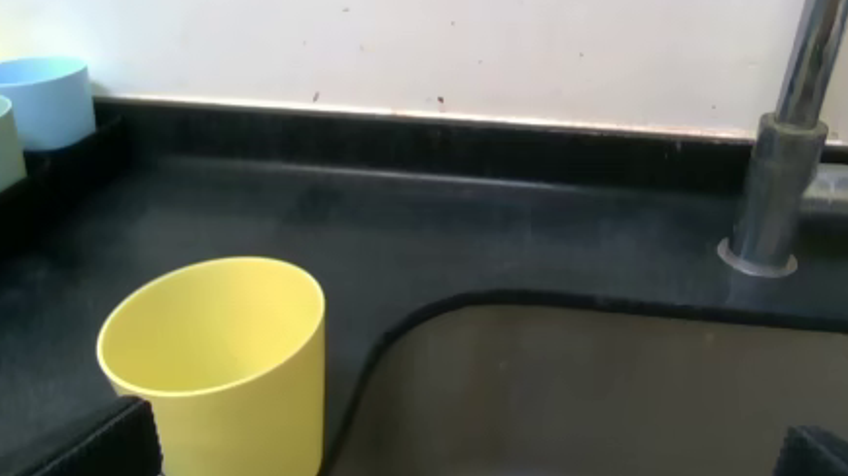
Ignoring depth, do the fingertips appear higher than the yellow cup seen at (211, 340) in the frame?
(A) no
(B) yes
(A) no

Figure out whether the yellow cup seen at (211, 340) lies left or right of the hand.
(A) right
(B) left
(B) left

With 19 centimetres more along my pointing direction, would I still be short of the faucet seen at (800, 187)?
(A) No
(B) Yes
(B) Yes

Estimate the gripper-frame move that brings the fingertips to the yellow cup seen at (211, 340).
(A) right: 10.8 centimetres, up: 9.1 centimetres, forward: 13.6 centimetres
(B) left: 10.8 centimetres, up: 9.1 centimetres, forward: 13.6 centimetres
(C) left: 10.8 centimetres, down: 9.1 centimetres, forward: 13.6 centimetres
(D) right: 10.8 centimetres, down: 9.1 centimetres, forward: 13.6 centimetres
(C) left: 10.8 centimetres, down: 9.1 centimetres, forward: 13.6 centimetres

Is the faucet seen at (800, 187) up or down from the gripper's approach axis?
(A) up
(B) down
(B) down

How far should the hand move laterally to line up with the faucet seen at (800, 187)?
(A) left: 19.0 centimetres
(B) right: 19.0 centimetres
(B) right: 19.0 centimetres

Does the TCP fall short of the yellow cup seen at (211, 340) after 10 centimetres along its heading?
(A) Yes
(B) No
(A) Yes

